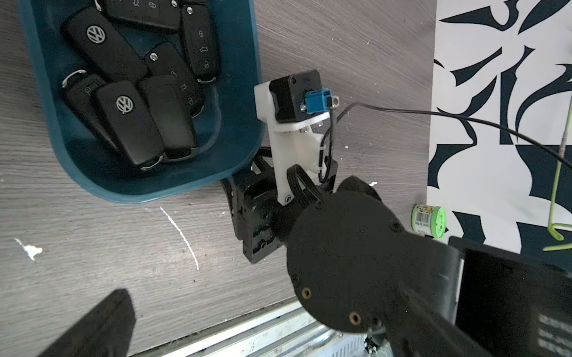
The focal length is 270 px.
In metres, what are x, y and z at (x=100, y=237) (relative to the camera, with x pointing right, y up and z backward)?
(-0.158, -0.047, -0.219)

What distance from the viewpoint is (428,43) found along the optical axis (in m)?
0.721

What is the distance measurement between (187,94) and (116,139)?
0.252 ft

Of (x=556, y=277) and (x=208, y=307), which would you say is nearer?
(x=556, y=277)

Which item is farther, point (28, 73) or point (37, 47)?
point (28, 73)

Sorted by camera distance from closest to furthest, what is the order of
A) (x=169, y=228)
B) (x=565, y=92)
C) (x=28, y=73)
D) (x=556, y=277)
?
1. (x=556, y=277)
2. (x=28, y=73)
3. (x=169, y=228)
4. (x=565, y=92)

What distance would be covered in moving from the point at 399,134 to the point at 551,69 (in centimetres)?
35.6

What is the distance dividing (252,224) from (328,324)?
0.357 feet

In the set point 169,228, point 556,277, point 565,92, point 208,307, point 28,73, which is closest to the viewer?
point 556,277

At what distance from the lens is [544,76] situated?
0.653 meters

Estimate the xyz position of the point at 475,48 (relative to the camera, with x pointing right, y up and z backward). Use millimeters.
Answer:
(478, 314, -728)

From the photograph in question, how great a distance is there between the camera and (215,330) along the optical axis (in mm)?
318

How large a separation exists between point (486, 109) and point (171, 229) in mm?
791

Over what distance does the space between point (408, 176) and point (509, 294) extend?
21.47 inches

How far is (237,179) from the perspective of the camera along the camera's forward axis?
22.8 cm

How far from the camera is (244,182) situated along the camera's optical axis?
0.732ft

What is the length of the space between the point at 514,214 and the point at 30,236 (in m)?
0.886

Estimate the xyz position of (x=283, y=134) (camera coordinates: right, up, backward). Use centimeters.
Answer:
(-0.3, 3.2, -20.7)

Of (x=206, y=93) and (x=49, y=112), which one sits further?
(x=206, y=93)

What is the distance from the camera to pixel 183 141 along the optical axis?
0.230m

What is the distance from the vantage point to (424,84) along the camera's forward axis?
28.10 inches

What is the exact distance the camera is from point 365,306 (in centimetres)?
11.5

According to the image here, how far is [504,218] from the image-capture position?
28.34 inches
